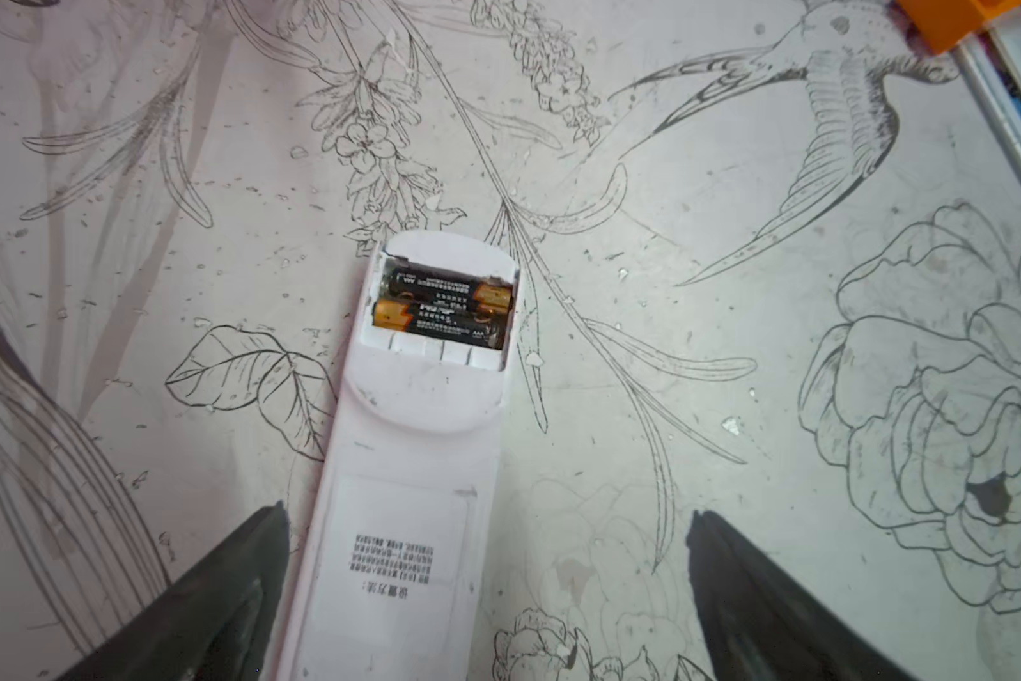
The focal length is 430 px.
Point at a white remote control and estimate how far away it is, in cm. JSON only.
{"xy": [408, 448], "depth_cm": 13.8}
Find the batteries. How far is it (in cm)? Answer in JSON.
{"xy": [445, 309], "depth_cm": 14.9}
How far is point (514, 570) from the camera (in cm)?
14.7
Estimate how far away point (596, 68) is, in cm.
18.6
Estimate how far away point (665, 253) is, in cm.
17.0
